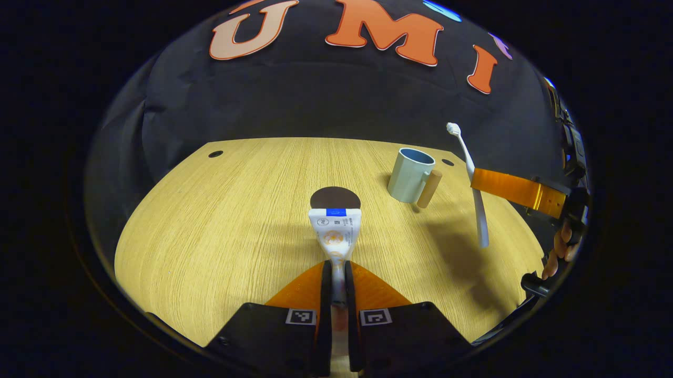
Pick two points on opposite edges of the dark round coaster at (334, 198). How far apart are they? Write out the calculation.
Actual size: about 9.9 cm
Edges: (310, 197), (358, 197)
Apparent size = 358 - 310 = 48 px
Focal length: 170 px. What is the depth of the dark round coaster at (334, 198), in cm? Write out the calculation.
Distance from the camera = focal length * actual size / apparent size = 170 * 9.9 / 48 = 35.1 cm
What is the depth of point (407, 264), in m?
0.225
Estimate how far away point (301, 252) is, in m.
0.234
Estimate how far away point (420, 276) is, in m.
0.206
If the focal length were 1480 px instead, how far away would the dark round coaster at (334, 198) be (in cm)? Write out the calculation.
Distance from the camera = focal length * actual size / apparent size = 1480 * 9.9 / 48 = 305.2 cm
